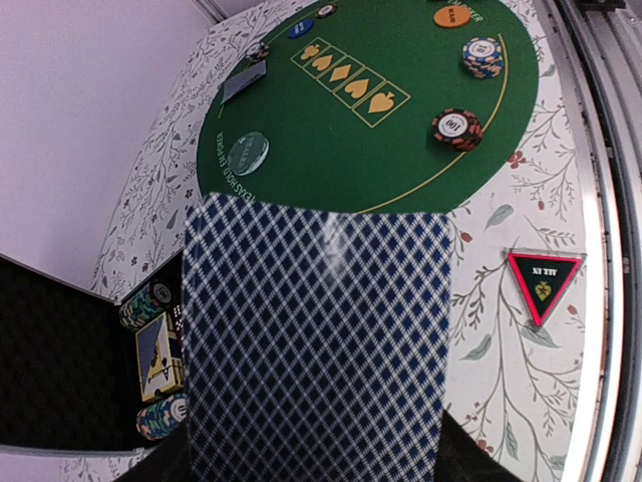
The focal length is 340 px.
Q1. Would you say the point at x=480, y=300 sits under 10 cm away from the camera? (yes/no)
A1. No

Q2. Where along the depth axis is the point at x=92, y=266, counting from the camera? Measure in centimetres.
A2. 53.8

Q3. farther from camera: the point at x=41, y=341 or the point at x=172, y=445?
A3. point at x=41, y=341

